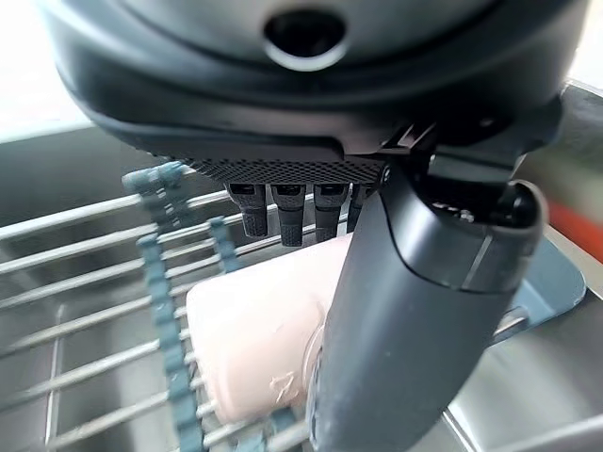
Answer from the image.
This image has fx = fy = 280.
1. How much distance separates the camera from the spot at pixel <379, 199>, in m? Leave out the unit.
0.066
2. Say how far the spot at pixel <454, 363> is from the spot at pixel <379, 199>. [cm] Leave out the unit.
4.2
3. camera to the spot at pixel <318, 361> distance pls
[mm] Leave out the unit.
103
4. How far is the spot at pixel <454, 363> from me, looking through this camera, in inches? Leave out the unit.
2.6
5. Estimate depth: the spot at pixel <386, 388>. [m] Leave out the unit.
0.075
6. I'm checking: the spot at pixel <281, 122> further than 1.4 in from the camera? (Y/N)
Y.
